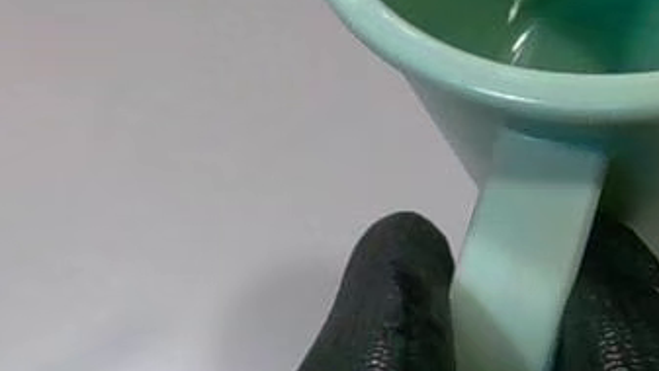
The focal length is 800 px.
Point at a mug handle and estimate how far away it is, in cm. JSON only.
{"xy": [513, 293], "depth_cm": 7.7}
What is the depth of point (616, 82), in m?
0.07
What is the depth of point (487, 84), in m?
0.08
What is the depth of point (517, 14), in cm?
17.1
